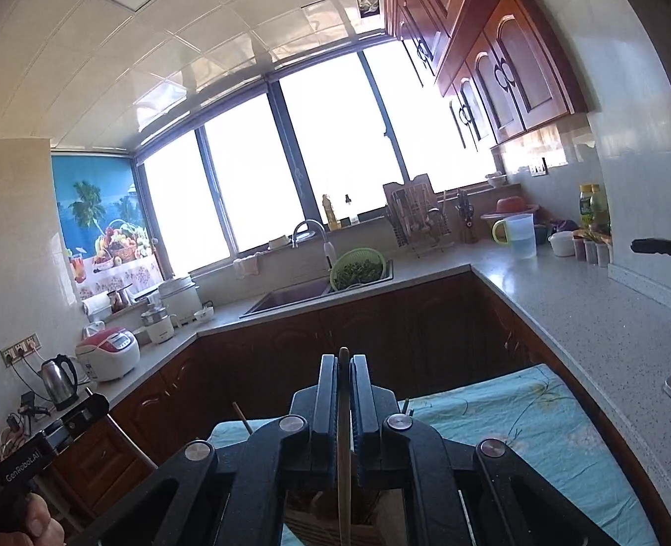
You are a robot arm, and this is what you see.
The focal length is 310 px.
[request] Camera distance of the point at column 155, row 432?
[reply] 103 cm.
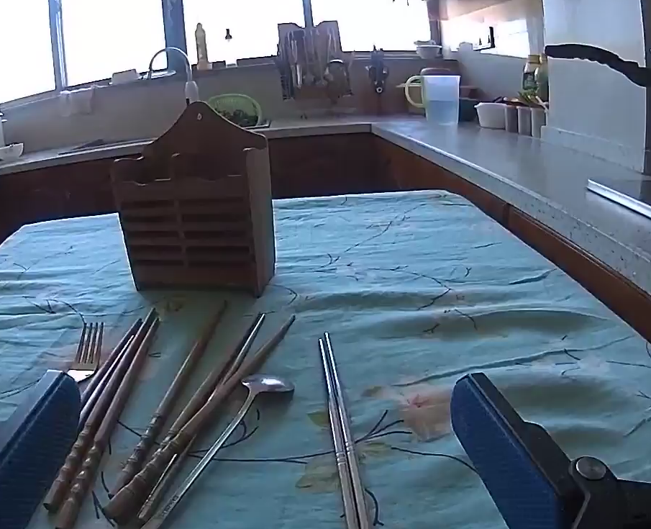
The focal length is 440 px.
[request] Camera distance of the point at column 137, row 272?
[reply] 41 cm.
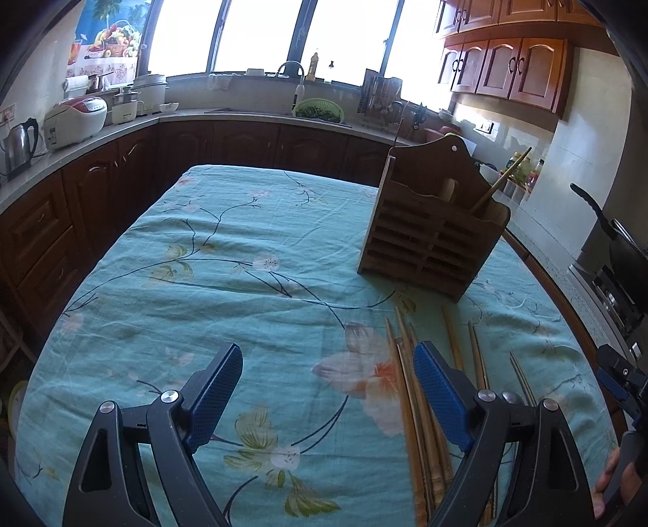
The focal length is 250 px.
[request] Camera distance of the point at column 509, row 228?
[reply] 55 cm.
